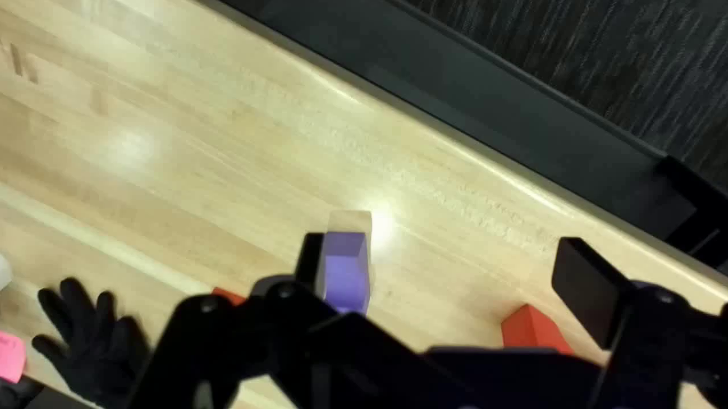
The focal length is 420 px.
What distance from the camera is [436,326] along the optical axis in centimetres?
41.9

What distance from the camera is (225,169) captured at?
377mm

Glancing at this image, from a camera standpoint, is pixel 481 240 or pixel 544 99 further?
pixel 544 99

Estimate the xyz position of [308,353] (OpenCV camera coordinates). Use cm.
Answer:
(-1.2, 3.4, 9.4)

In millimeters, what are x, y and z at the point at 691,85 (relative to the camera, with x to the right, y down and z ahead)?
(927, -337, 1186)

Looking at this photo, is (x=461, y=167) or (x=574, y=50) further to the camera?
(x=574, y=50)

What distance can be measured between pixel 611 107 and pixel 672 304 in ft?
4.407

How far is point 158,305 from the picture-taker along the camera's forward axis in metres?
0.479

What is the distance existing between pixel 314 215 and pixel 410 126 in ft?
0.397

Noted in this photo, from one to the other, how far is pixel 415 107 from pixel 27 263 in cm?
47.9

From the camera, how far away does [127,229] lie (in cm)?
43.3

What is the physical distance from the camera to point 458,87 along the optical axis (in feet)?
4.205

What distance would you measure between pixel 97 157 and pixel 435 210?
1.055 feet

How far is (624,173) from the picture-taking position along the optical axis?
4.299 feet

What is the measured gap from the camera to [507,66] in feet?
4.072

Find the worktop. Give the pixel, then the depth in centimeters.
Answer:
[170,187], 39.8 centimeters

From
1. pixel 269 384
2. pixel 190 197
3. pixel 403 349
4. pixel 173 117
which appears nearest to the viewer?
pixel 403 349

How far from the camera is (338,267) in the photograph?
35.7cm
